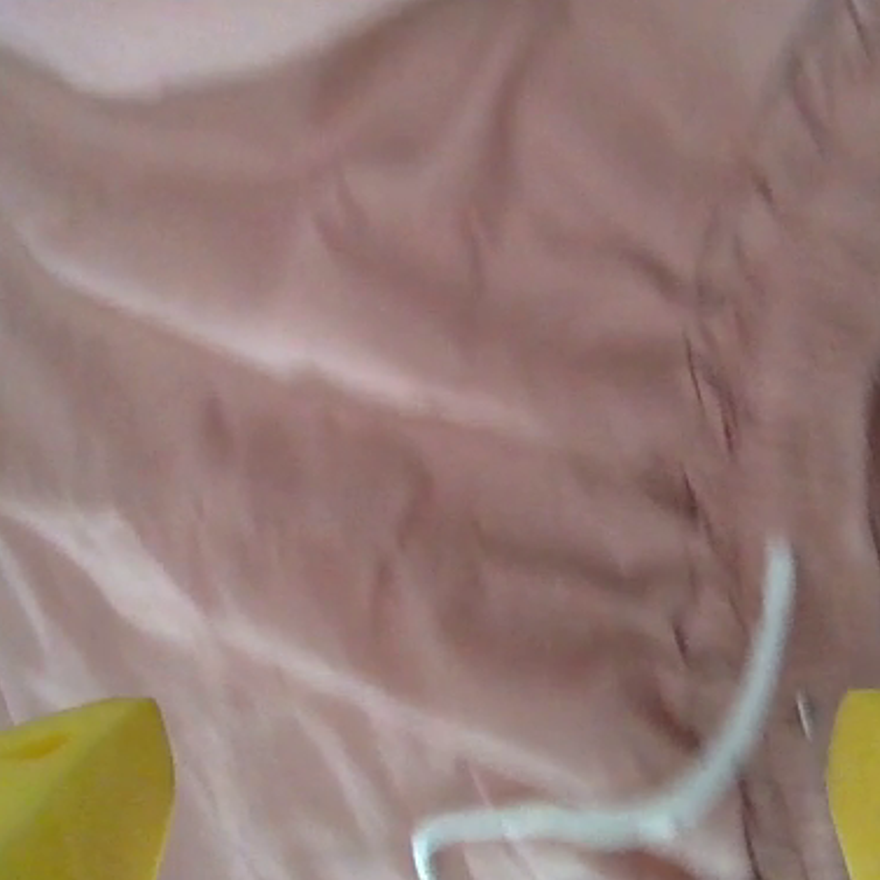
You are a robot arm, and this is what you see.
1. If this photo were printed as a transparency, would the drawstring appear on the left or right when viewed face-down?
Left.
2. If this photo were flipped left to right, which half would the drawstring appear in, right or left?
Left.
